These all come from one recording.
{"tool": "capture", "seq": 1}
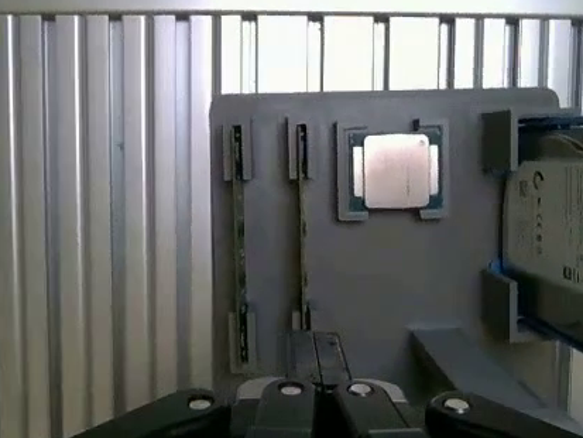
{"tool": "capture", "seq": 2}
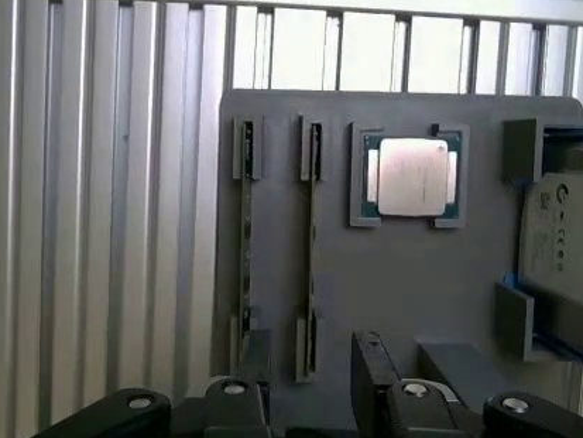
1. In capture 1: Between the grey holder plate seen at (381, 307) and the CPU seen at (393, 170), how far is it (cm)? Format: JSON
{"estimate_cm": 8.4}
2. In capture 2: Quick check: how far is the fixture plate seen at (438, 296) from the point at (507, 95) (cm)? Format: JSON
{"estimate_cm": 12.2}
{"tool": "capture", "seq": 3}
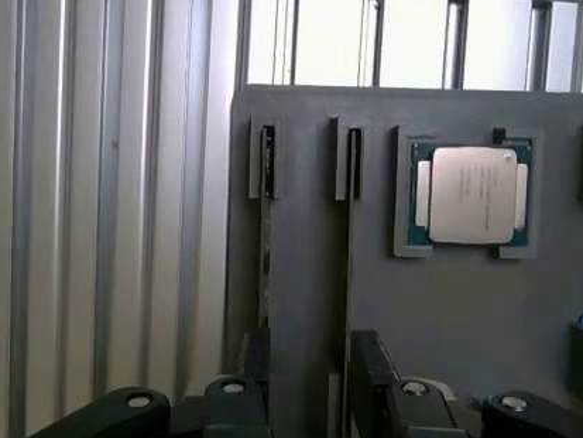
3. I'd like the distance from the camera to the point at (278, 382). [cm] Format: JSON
{"estimate_cm": 26.6}
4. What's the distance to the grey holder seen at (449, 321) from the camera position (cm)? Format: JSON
{"estimate_cm": 26.7}
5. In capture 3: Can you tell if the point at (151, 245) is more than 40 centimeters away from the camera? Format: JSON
{"estimate": false}
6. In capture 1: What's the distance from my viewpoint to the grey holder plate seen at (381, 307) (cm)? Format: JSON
{"estimate_cm": 34.2}
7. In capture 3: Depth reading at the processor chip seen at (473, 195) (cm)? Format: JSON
{"estimate_cm": 24.6}
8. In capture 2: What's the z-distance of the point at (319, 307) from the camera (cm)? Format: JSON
{"estimate_cm": 32.6}
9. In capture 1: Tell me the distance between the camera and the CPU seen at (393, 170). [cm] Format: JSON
{"estimate_cm": 31.9}
